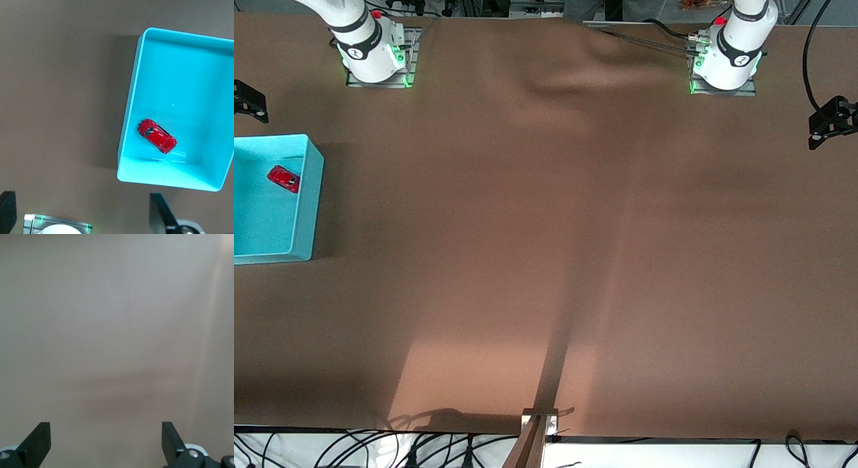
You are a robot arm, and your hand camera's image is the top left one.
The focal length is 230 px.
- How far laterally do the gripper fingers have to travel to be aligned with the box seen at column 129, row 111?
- right by 6.5 centimetres
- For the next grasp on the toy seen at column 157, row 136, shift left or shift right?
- right
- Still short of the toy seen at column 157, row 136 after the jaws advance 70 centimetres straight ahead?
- no
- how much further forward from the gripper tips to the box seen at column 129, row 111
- 24.7 centimetres
